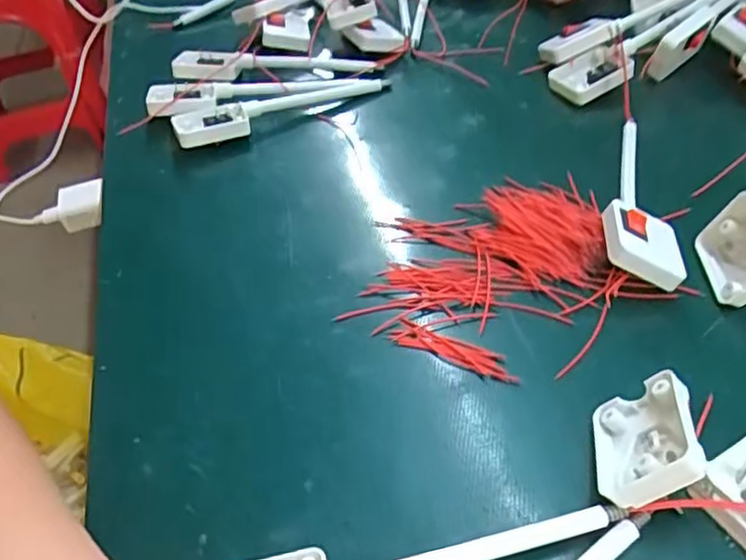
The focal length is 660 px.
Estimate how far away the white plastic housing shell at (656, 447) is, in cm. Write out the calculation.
Endpoints: (644, 381), (672, 493)
Actual size ≈ 4.5 cm
Size in the image = √((672 - 644)² + (493 - 381)²) = 115 px
Depth = focal length · actual size / size in the image = 660 · 4.5 / 115 = 25.8 cm
